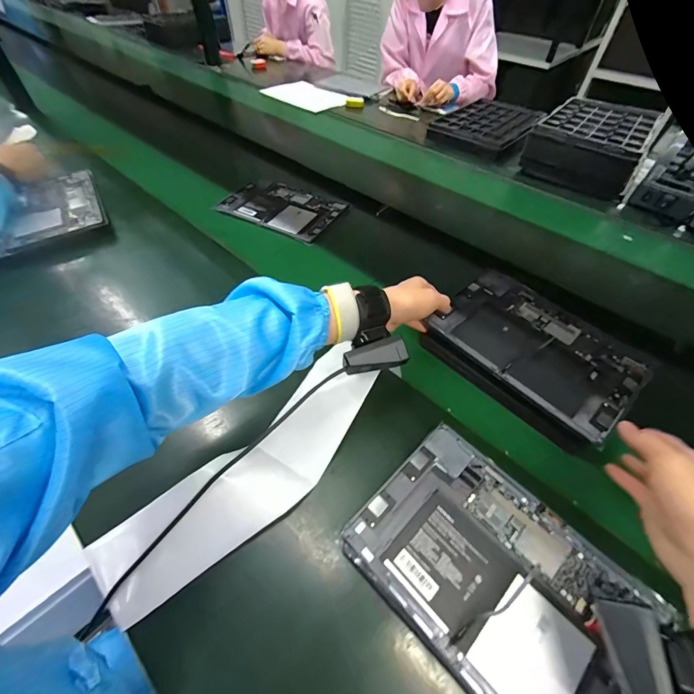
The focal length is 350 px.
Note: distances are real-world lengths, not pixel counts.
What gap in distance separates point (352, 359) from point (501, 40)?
2.75 metres

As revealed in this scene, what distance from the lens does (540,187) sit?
0.88m

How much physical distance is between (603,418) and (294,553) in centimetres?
37.2

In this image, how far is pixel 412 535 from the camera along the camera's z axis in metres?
0.34

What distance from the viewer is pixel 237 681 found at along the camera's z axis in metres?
0.30

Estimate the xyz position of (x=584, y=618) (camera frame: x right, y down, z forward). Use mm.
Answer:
(207, 237, 301)

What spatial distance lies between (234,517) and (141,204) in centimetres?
67.2

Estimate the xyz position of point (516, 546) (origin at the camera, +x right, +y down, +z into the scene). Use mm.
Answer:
(165, 193, 335)

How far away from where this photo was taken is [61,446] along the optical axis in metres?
0.21

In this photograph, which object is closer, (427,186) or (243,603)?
(243,603)

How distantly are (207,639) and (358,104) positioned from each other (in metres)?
1.38

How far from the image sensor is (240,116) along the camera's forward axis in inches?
51.48

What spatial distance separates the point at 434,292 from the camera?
0.41 meters

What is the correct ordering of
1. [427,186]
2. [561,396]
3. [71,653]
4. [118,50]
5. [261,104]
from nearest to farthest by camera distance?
[71,653] → [561,396] → [427,186] → [261,104] → [118,50]

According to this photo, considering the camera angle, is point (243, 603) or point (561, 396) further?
point (561, 396)

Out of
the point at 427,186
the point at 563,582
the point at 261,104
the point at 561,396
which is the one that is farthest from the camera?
the point at 261,104

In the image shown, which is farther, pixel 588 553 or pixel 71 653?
pixel 588 553

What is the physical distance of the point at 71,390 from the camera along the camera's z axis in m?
0.22

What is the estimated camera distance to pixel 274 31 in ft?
5.71

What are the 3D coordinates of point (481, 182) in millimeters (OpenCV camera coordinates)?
(361, -439, 922)

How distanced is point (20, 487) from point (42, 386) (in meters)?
0.06

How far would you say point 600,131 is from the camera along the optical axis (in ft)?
2.69

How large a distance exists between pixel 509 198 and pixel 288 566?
3.120 feet
